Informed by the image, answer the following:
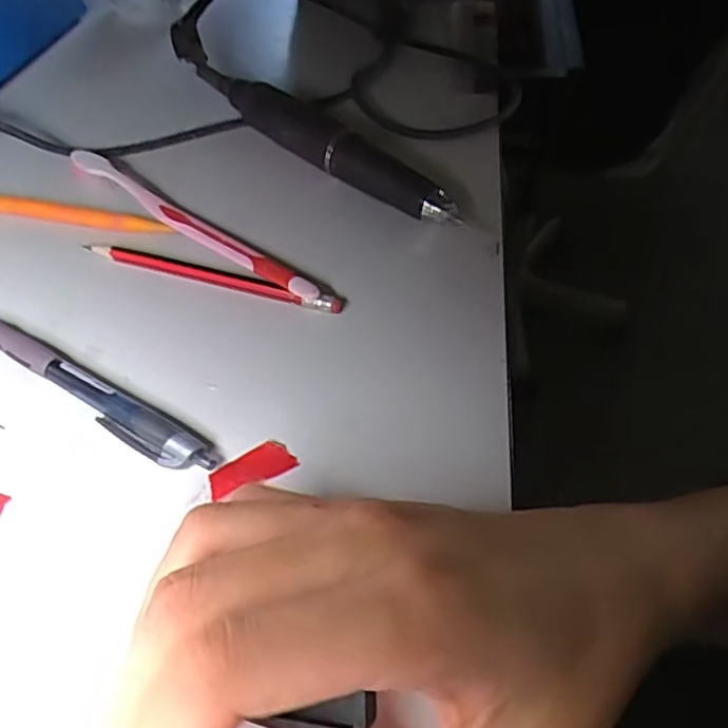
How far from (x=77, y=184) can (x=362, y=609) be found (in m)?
0.30

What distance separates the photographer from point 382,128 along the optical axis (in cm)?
40.3

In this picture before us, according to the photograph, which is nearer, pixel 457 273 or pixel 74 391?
pixel 74 391

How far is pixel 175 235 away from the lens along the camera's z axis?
327mm

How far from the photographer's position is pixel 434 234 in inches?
13.22

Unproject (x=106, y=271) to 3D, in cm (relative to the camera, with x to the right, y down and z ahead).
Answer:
(-12.4, -4.5, 31.6)

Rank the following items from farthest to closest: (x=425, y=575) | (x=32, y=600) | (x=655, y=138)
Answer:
1. (x=655, y=138)
2. (x=32, y=600)
3. (x=425, y=575)

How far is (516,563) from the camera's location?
6.22 inches

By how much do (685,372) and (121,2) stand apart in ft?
4.84

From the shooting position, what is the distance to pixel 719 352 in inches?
62.58

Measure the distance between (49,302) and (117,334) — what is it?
4.3 cm

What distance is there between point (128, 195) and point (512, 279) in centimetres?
120.0

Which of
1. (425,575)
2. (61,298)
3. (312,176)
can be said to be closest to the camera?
(425,575)

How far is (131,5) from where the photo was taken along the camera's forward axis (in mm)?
494

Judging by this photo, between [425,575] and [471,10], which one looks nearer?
[425,575]

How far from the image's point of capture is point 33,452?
25.3cm

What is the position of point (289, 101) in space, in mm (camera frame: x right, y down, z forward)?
(-43, -151, 376)

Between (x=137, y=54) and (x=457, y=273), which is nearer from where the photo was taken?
(x=457, y=273)

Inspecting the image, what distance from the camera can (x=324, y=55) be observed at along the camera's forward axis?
1.508 feet

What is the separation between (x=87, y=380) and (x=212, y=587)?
14.6cm

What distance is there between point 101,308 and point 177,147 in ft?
0.43

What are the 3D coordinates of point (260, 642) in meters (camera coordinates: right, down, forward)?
(-0.021, 0.055, 0.130)

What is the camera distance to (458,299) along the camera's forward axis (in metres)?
0.31
